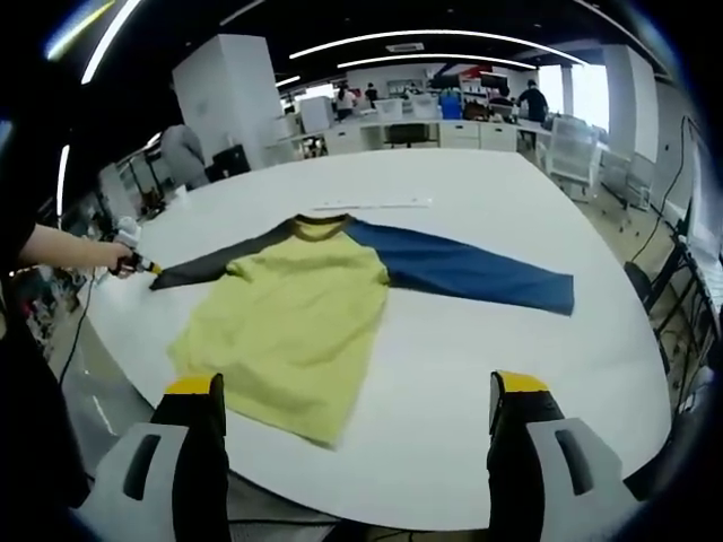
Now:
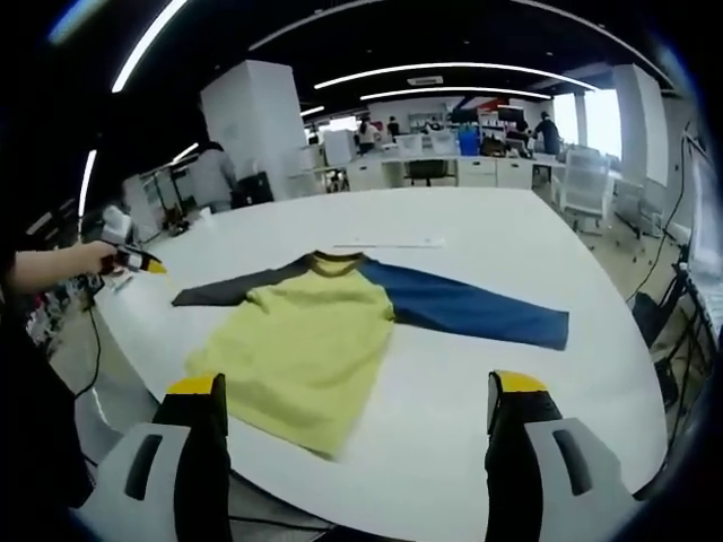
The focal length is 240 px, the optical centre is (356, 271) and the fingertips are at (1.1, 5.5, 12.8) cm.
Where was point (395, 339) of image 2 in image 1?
[391, 305]
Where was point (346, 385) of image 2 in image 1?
[339, 363]
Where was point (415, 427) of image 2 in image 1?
[418, 405]
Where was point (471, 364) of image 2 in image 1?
[473, 332]
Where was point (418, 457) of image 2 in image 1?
[423, 440]
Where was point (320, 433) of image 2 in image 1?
[314, 418]
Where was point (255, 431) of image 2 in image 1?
[245, 421]
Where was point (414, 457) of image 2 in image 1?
[418, 440]
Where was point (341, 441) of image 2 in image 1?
[338, 426]
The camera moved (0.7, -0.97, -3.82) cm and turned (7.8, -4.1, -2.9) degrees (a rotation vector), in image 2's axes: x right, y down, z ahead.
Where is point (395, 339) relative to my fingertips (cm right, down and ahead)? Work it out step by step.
Same point in image 1: (391, 305)
Lens distortion: too large to triangulate
Estimated depth ≈ 35.0 cm
Right of the camera ≈ 5.9 cm
Down from the camera ≈ 10.3 cm
From the fingertips = (right, down, depth) − fingertips = (5.9, 10.3, 35.0) − (1.1, 5.5, 12.8) = (4.8, 4.8, 22.2) cm
Between the fingers? no
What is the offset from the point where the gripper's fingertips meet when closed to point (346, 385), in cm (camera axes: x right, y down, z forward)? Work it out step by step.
Same point in image 1: (339, 363)
Lens distortion: too large to triangulate
Estimated depth ≈ 28.9 cm
Right of the camera ≈ -1.4 cm
Down from the camera ≈ 15.0 cm
From the fingertips = (right, down, depth) − fingertips = (-1.4, 15.0, 28.9) − (1.1, 5.5, 12.8) = (-2.5, 9.5, 16.1) cm
Between the fingers? no
